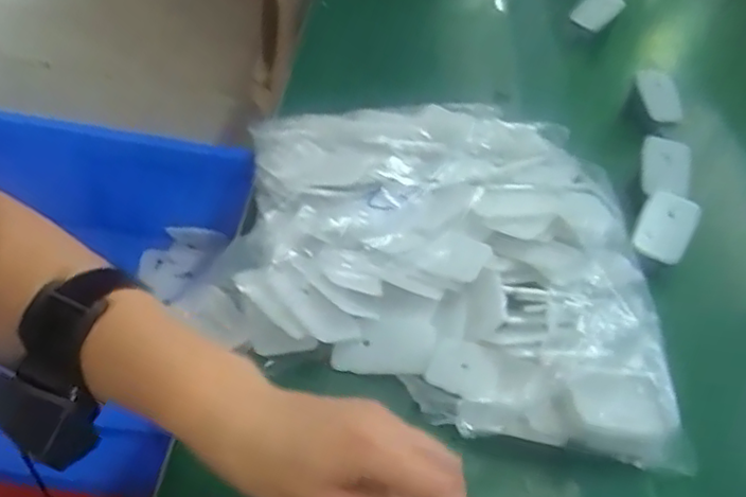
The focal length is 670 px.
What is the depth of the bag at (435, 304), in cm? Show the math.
Edge pixels: (202, 276), (685, 462)
True size ≈ 38.7 cm
Size in the image = √((685 - 202)² + (462 - 276)²) = 518 px
Depth = focal length · true size / size in the image = 670 · 38.7 / 518 = 50.1 cm
